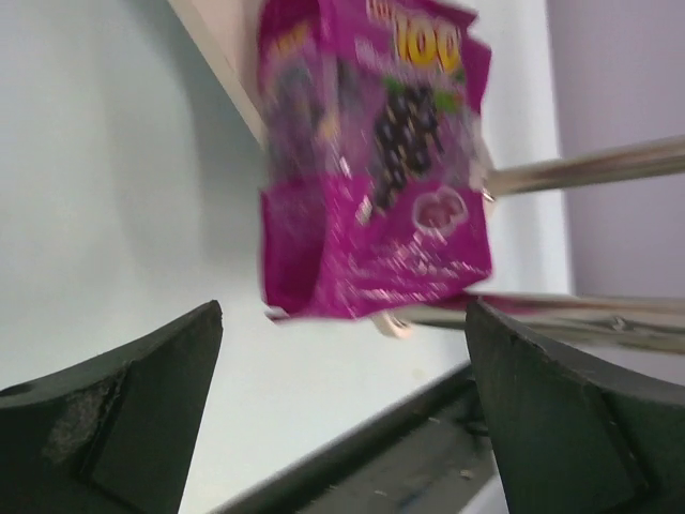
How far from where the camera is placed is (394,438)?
1.262ft

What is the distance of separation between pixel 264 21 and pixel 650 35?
68.0 cm

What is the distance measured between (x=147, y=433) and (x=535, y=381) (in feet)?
0.293

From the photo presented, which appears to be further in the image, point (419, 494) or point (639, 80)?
point (639, 80)

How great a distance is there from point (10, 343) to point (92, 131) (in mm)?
114

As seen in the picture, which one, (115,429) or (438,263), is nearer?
(115,429)

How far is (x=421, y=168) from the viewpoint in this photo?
0.219 meters

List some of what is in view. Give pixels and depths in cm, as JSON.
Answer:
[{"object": "purple bag", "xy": [376, 161], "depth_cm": 20.3}]

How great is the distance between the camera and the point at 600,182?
310 mm

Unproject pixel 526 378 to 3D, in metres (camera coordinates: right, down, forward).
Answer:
(0.043, 0.028, 0.099)

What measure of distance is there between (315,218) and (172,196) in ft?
0.353

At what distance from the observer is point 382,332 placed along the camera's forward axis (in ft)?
0.949

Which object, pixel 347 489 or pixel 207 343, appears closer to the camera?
pixel 207 343

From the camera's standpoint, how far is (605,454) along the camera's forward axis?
0.229 ft

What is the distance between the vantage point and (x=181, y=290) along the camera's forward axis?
0.832 feet

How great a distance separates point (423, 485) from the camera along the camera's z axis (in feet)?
1.334

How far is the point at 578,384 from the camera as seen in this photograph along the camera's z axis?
0.078 meters

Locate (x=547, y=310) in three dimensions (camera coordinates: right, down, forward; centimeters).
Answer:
(10.0, 2.5, 20.7)
